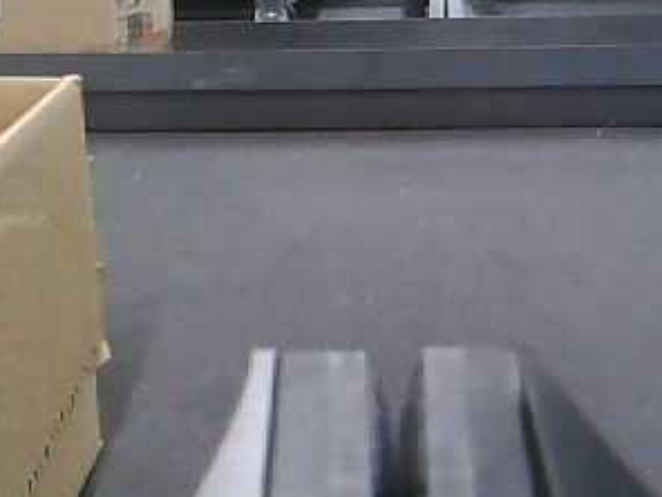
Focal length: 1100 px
the depth at the point at (124, 222)? 854 mm
Is the distance from the camera to the point at (376, 200) smaller than the distance from the camera to the point at (448, 341)? no
Depth estimate for the point at (490, 32), please. 1182 mm
